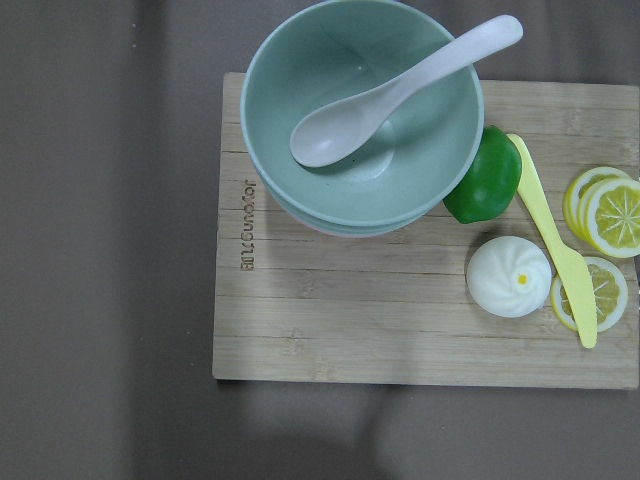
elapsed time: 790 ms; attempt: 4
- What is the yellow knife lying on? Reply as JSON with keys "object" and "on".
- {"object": "yellow knife", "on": "lemon slice"}
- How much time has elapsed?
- 790 ms
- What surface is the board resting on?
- The board is resting on a plain dark grey surface.
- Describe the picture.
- A wooden board holds stacked bowls with a white spoon on top, a green pepper-like item, a white swirled bun, a yellow knife and lemon slices.
- If I'm looking through this camera, how far away is the wooden board @ x=400, y=320?
- Maybe 360 mm.
- Say the depth of point x=516, y=397.
- It's 371 mm away.
